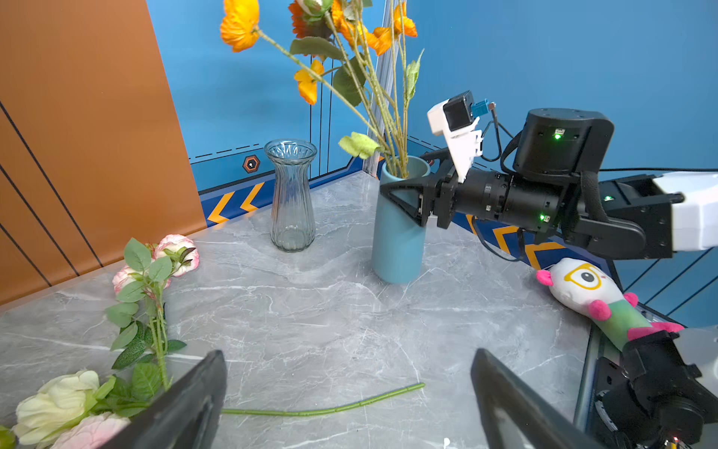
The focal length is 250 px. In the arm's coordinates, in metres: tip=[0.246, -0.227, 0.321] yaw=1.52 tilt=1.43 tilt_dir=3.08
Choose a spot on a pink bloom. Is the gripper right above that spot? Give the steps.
Pink bloom: at (95, 429)
Where the gripper would land: below the picture
Gap right in the picture: about -0.247 m
Gap up in the picture: about 0.059 m
Picture right, in the arm's axes = (cos(yaw), sin(yaw)) = (cos(1.52), sin(1.52)) = (0.051, 0.999)
Picture up, in the arm's axes = (-sin(yaw), cos(yaw)) = (-0.999, 0.051)
Move = gap right * picture right + gap up * picture up = -0.247 * (0.051, 0.999) + 0.059 * (-0.999, 0.051) = (-0.072, -0.244) m
Target = tip + move = (0.246, -0.227) + (-0.072, -0.244) = (0.174, -0.471) m
Length of the move = sqrt((-0.072)^2 + (-0.244)^2) = 0.254 m
Lined up (within 0.02 m)? 0.254 >= 0.02, so no
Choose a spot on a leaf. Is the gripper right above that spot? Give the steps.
Leaf: at (310, 45)
Where the gripper would land: below the picture
Gap right in the picture: about -0.052 m
Gap up in the picture: about 0.298 m
Picture right, in the arm's axes = (cos(yaw), sin(yaw)) = (cos(1.52), sin(1.52)) = (0.051, 0.999)
Picture up, in the arm's axes = (-sin(yaw), cos(yaw)) = (-0.999, 0.051)
Move = gap right * picture right + gap up * picture up = -0.052 * (0.051, 0.999) + 0.298 * (-0.999, 0.051) = (-0.300, -0.037) m
Target = tip + move = (0.246, -0.227) + (-0.300, -0.037) = (-0.054, -0.264) m
Length of the move = sqrt((-0.300)^2 + (-0.037)^2) = 0.302 m
Lined up (within 0.02 m)? 0.302 >= 0.02, so no
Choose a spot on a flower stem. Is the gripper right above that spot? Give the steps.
Flower stem: at (420, 385)
Where the gripper would land: below the picture
Gap right in the picture: about 0.146 m
Gap up in the picture: about 0.132 m
Picture right, in the arm's axes = (cos(yaw), sin(yaw)) = (cos(1.52), sin(1.52)) = (0.051, 0.999)
Picture up, in the arm's axes = (-sin(yaw), cos(yaw)) = (-0.999, 0.051)
Move = gap right * picture right + gap up * picture up = 0.146 * (0.051, 0.999) + 0.132 * (-0.999, 0.051) = (-0.124, 0.153) m
Target = tip + move = (0.246, -0.227) + (-0.124, 0.153) = (0.122, -0.074) m
Length of the move = sqrt((-0.124)^2 + 0.153^2) = 0.197 m
Lined up (within 0.02 m)? 0.197 >= 0.02, so no
